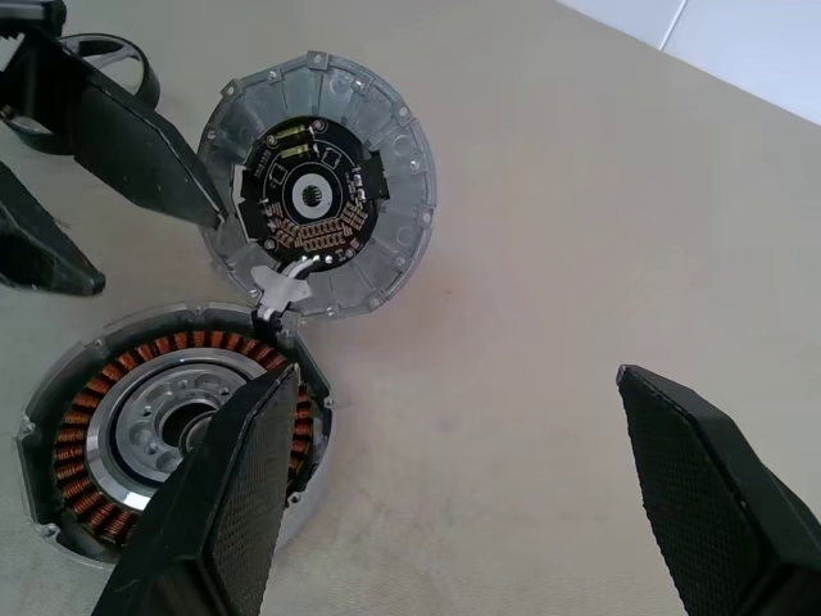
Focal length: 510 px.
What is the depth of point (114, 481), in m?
0.135
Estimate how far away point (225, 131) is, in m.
0.167
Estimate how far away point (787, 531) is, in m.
0.061
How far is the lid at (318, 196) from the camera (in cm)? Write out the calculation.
Real size ≈ 8.2 cm
Endpoints: (309, 51), (326, 315)
Size in the image = √((326 − 309)² + (315 − 51)²) = 265 px
Depth = focal length × real size ÷ size in the image = 510 × 8.2 ÷ 265 = 15.8 cm
